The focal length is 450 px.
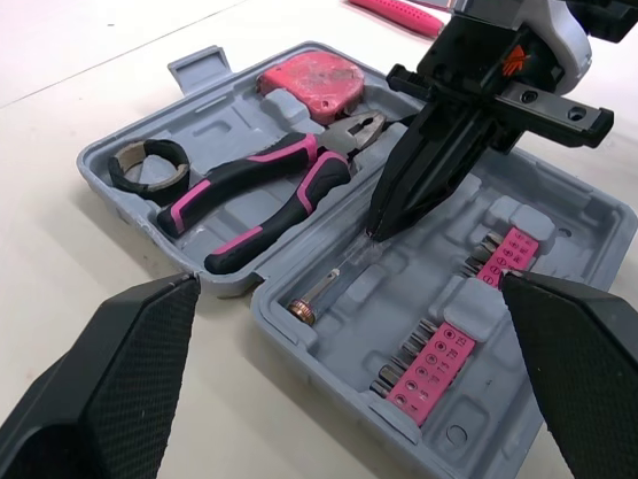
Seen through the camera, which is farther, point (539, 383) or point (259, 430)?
point (259, 430)

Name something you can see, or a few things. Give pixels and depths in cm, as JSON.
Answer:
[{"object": "tool case", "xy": [569, 207], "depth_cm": 25.6}]

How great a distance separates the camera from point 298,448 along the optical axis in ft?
0.556

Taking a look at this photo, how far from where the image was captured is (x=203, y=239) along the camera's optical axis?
22.0 centimetres

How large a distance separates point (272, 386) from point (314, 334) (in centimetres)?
2.8

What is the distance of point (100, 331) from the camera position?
0.224 feet

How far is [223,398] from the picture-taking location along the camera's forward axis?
0.179 m

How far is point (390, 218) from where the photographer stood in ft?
0.673

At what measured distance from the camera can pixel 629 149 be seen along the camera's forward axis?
307mm

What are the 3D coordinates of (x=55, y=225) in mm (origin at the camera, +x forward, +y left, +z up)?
(228, 134, 7)

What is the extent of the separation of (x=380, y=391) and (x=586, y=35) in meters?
0.171

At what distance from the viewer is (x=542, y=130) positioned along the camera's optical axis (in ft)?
0.580

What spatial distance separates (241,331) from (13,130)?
0.649 ft

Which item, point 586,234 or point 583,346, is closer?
point 583,346

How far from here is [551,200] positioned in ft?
0.857

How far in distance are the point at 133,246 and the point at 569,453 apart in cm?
20.2

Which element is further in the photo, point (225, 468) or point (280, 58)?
point (280, 58)

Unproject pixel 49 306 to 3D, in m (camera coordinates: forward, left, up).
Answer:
(0.200, 0.120, -0.030)
